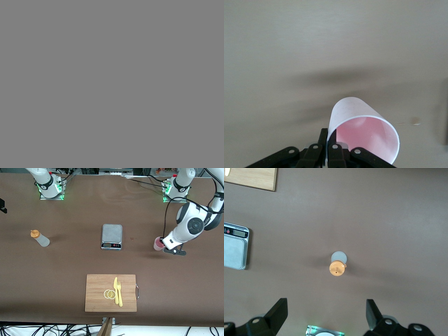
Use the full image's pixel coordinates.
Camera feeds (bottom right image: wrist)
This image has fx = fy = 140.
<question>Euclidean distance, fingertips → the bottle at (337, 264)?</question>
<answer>30.0cm away.</answer>
